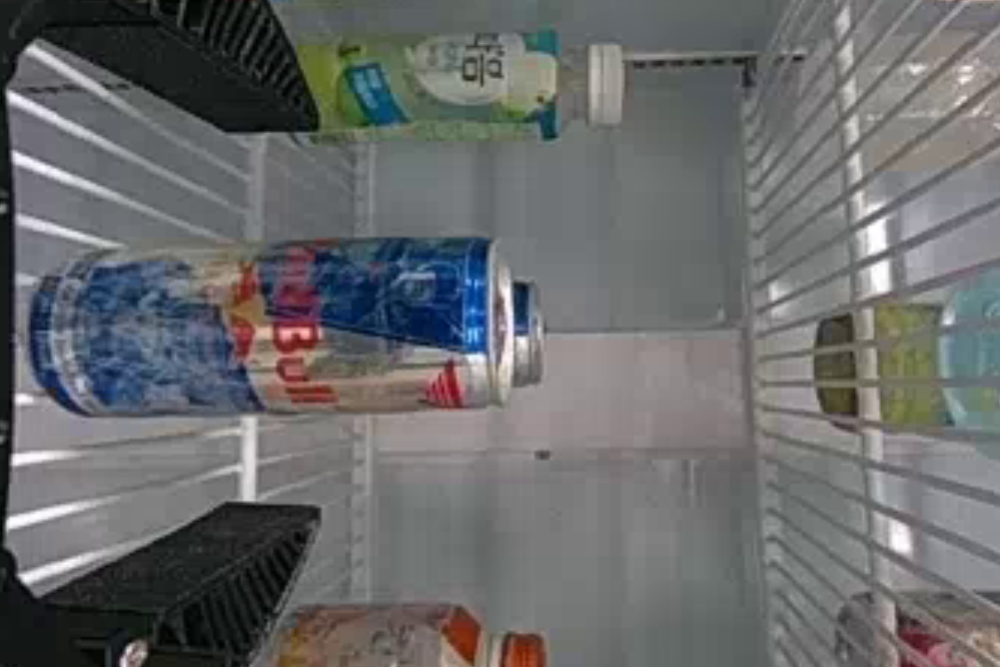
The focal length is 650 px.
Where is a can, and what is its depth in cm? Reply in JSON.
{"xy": [304, 325], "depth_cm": 17.1}
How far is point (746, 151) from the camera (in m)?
0.46
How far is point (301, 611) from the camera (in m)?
0.33
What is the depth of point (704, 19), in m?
0.41
